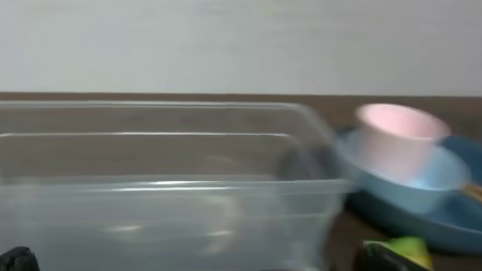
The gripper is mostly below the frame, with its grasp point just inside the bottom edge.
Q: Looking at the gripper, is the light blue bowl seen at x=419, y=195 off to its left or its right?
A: Easy: right.
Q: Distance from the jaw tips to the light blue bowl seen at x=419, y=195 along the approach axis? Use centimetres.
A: It's 20.3 centimetres.
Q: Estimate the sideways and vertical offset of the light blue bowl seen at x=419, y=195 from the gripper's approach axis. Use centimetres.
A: Move the gripper 21.5 centimetres to the right and 11.9 centimetres down.
